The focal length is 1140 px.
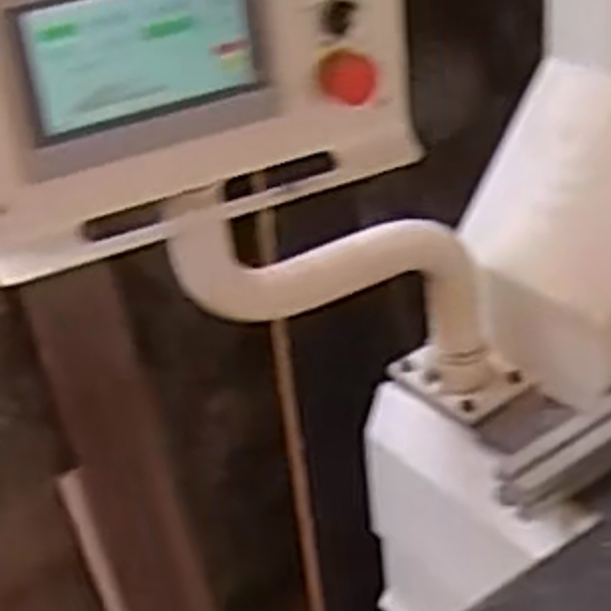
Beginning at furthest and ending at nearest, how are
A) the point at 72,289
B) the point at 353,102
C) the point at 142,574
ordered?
the point at 142,574, the point at 72,289, the point at 353,102

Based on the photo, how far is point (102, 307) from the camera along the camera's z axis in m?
1.374

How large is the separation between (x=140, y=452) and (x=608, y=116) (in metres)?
0.729

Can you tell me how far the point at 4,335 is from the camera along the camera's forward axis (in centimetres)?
137.7

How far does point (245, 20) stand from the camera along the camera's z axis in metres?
0.824

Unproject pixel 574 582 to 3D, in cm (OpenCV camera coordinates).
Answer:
(21.5, 22.2, 92.4)

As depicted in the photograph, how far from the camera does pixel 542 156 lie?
1.096 m

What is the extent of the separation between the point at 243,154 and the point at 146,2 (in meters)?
0.138

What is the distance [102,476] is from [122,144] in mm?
731

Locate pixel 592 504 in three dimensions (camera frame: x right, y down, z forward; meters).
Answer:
(0.247, 0.171, 0.991)

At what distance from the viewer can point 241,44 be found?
83.0cm

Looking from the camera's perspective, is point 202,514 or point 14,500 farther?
point 202,514

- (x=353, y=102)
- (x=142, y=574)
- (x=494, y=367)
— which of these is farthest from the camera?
(x=142, y=574)

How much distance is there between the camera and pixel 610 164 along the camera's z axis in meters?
1.046

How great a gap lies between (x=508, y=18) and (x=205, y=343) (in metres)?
0.624

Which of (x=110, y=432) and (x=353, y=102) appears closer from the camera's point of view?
(x=353, y=102)

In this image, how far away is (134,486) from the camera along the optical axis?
1.470 m

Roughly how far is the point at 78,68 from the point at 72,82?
0.010 meters

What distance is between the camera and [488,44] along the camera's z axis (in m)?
1.618

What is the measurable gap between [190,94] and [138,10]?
0.234ft

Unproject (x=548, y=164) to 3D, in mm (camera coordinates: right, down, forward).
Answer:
(230, -134, 1091)

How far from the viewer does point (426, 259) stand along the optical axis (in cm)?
107.8

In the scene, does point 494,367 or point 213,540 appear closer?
point 494,367
